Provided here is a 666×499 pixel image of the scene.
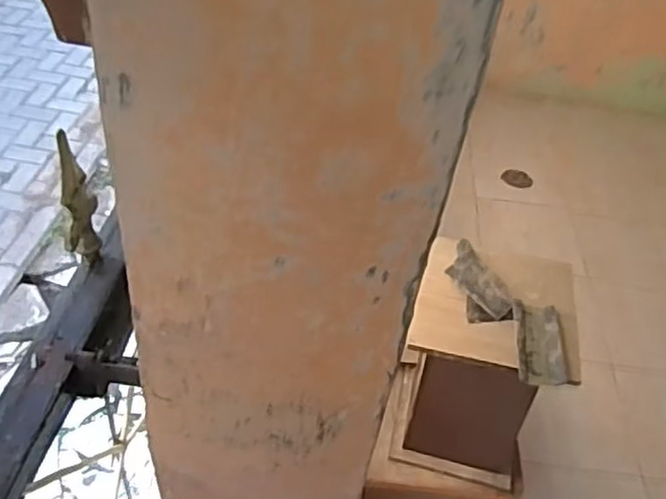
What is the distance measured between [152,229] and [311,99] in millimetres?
127

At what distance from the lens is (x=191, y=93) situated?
325 mm

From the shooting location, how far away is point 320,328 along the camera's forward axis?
1.454 feet

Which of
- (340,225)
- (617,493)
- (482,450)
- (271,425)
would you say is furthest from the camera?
(617,493)

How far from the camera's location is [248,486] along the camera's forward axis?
0.591 meters

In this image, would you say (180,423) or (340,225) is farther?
(180,423)

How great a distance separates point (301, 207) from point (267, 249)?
40mm

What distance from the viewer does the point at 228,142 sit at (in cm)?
34.4

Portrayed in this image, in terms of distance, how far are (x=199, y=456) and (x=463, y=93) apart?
38.4cm

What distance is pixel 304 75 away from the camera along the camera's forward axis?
0.318 m

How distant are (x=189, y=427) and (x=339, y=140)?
0.296 meters

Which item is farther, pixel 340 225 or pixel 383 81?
pixel 340 225

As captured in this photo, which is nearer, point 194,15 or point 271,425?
point 194,15

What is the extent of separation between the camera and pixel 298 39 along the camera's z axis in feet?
1.000

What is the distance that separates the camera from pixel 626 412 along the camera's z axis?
209.7 cm

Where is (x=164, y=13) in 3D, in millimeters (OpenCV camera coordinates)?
(-75, -105, 296)

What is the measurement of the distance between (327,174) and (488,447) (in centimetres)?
125.1

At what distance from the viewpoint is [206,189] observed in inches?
14.35

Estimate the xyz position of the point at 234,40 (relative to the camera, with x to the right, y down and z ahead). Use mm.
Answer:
(-45, -96, 305)

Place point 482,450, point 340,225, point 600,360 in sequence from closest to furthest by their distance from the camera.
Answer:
point 340,225
point 482,450
point 600,360

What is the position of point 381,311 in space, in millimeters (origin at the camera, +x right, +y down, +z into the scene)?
(31, 40, 431)

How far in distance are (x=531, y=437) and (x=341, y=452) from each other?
1651 mm

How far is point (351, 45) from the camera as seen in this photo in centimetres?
30.6
